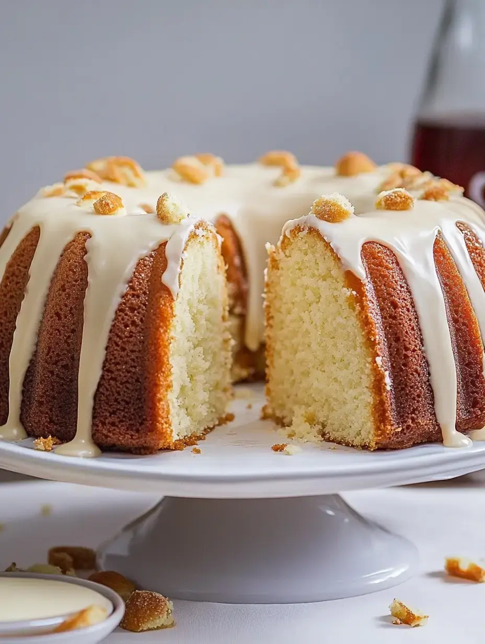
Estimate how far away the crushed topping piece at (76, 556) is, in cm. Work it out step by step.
Edge pixels: (47, 558), (96, 558)
Actual size ~ 2.2 cm
Apparent size = 96 - 47 = 49 px
Focal length ~ 1180 px
Depth = focal length * actual size / apparent size = 1180 * 2.2 / 49 = 53.0 cm
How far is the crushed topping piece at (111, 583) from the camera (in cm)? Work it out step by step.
Edge pixels: (95, 571), (131, 594)
Actual size ~ 1.8 cm
Apparent size = sqrt((131 - 95)**2 + (594 - 571)**2) = 43 px
Depth = focal length * actual size / apparent size = 1180 * 1.8 / 43 = 49.4 cm
